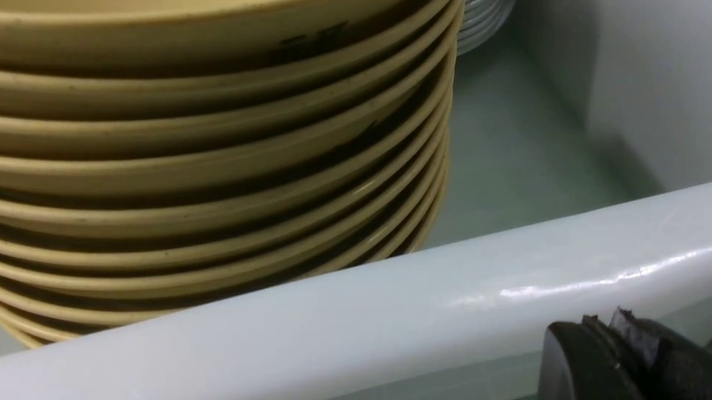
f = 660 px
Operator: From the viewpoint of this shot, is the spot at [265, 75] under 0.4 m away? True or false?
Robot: true
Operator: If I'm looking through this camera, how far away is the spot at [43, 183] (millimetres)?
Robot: 172 mm
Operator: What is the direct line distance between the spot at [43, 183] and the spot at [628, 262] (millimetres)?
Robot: 158 mm
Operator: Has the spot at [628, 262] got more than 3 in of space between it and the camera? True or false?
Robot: true
